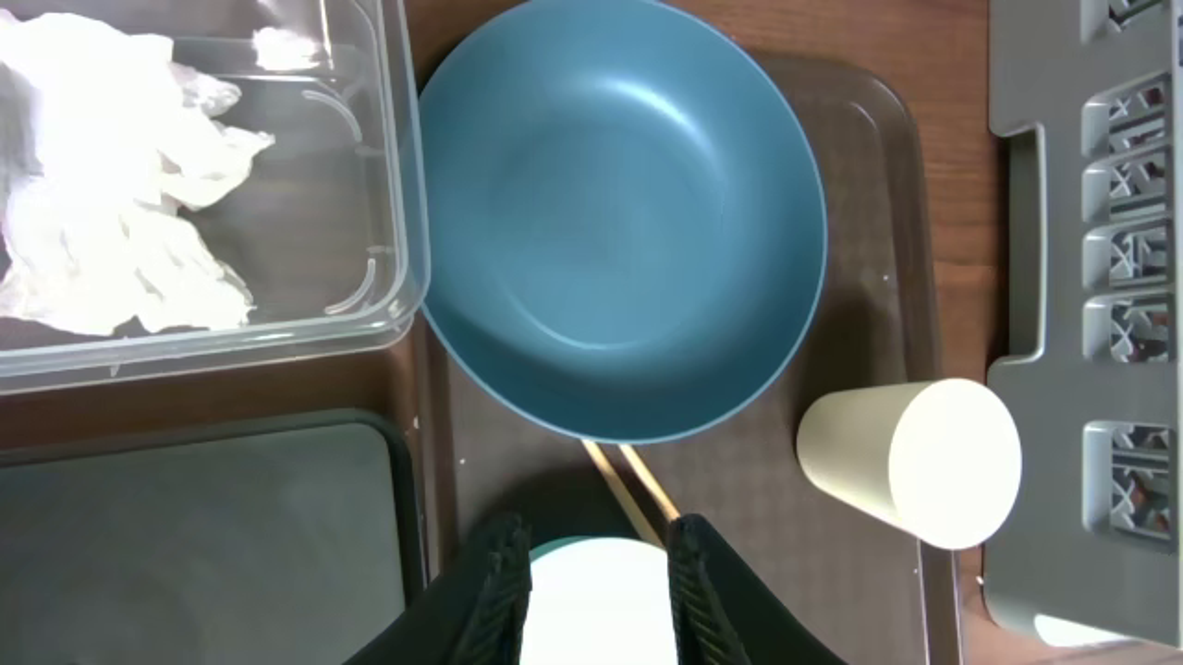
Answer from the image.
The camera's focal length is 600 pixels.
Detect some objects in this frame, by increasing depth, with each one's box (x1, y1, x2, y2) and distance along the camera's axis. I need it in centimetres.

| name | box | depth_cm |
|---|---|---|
| white crumpled tissue | [0, 9, 274, 336] | 21.9 |
| dark gray tray | [0, 410, 425, 665] | 25.8 |
| clear plastic container | [0, 0, 429, 392] | 26.8 |
| wooden chopstick | [580, 440, 664, 549] | 30.5 |
| blue bowl | [421, 0, 826, 443] | 31.4 |
| brown tray | [418, 54, 961, 665] | 34.7 |
| gray plastic crate | [985, 0, 1183, 647] | 34.7 |

